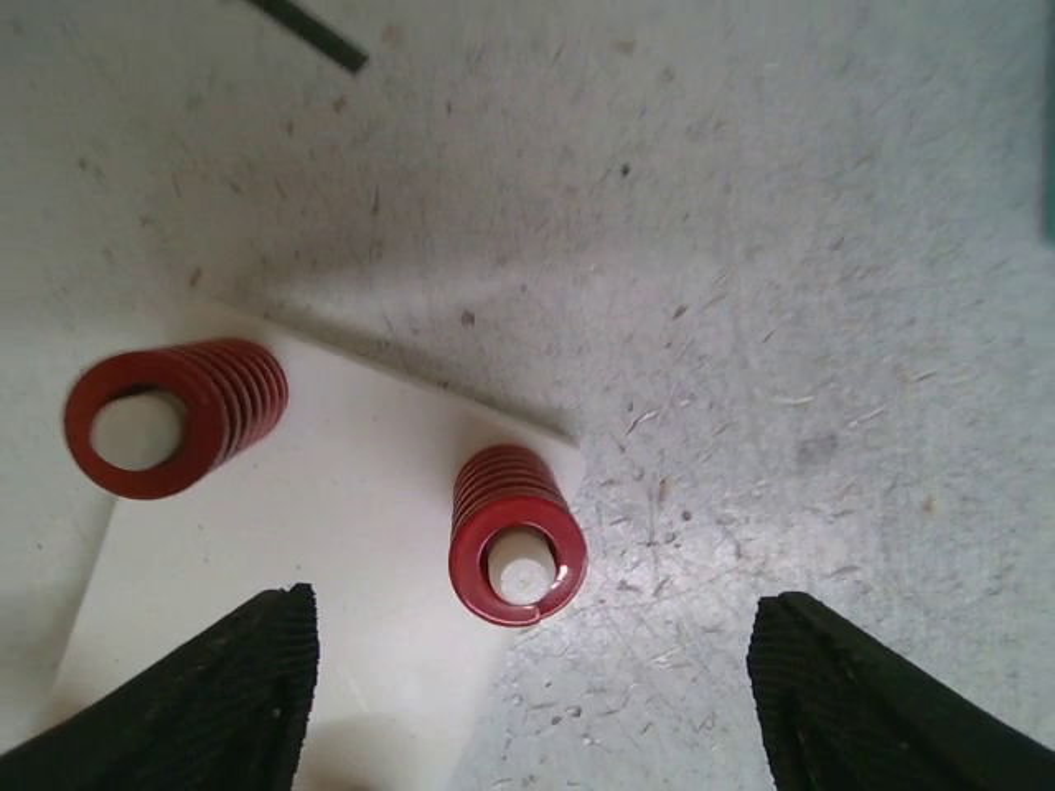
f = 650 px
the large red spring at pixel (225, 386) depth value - 5.4 inches.
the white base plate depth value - 7.4 inches.
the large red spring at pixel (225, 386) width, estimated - 1.1 inches.
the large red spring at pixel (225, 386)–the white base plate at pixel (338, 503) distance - 2.4 inches.
